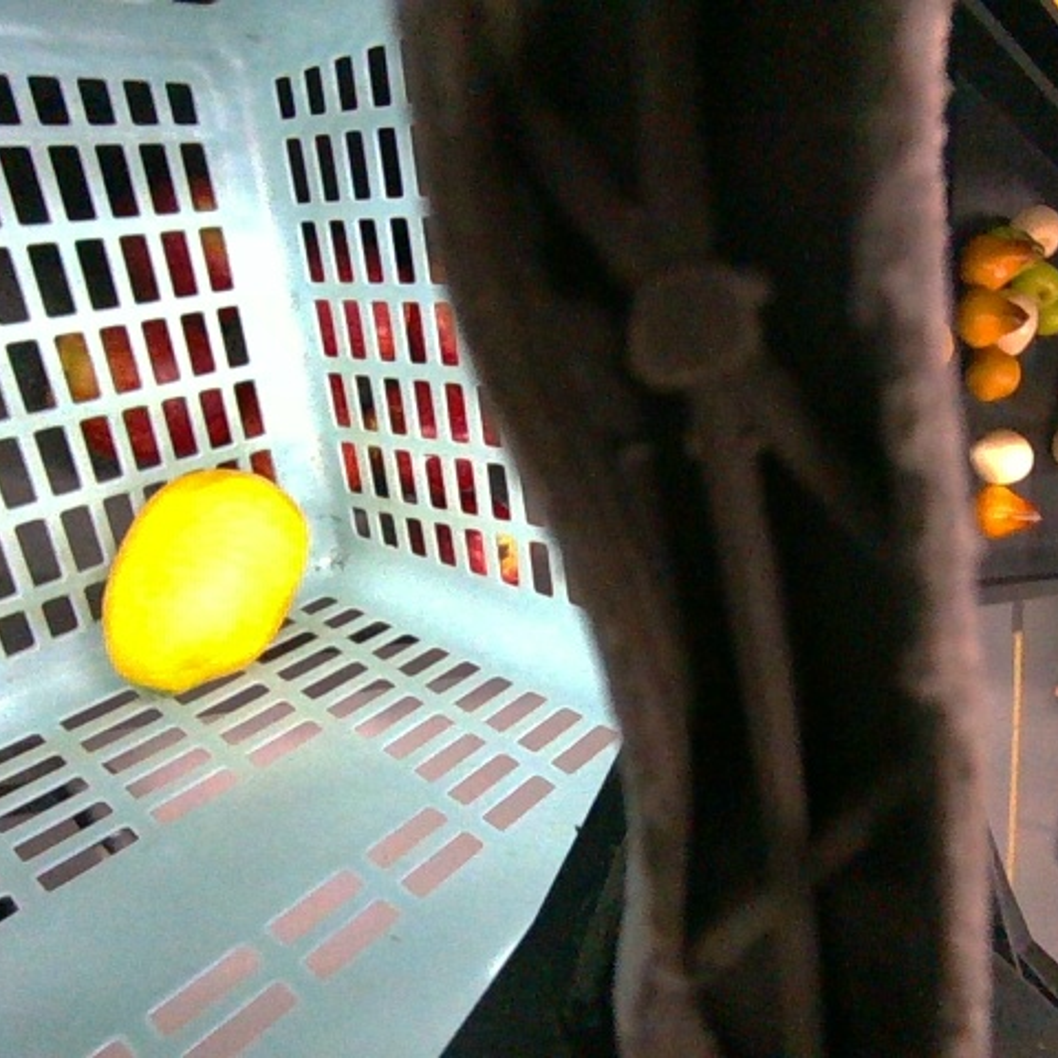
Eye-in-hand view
- Judging by the image, how wide do you think the lemon is?
(1) 11.1 cm
(2) 21.3 cm
(3) 5.8 cm
(4) 40.6 cm
- (3) 5.8 cm
- Measure the straight-line distance from the lemon at (208, 578) to the basket at (362, 884).
(1) 20.0 cm
(2) 11.8 cm
(3) 57.1 cm
(4) 33.8 cm
- (2) 11.8 cm
- What depth would a depth sensor at the camera report for the basket?
(1) 22.8 cm
(2) 45.4 cm
- (1) 22.8 cm
- How much distance separates the camera from the lemon?
(1) 14.3 cm
(2) 28.7 cm
- (2) 28.7 cm
